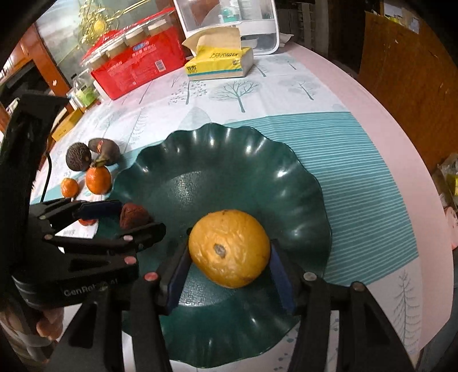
Can you estimate how wide the yellow-orange citrus at (x=229, y=247) actually is in cm? A rough figure will do. Tell me briefly.
About 5 cm across.

Between the shrivelled red-brown fruit at (x=132, y=215) and the dark green wavy bowl at (x=229, y=148), what's the distance in cm? A rough figure will do. Tell me briefly.
Straight line: 12 cm.

Tell me how far into the scene the dark green wavy bowl at (x=229, y=148) sits, measured from the camera. I need it in cm. A rough figure will do. Answer in a sentence.
The dark green wavy bowl at (x=229, y=148) sits about 18 cm away.

The shrivelled red-brown fruit at (x=132, y=215) or the yellow-orange citrus at (x=229, y=247), farther from camera? Answer in a sentence.
I'd go with the shrivelled red-brown fruit.

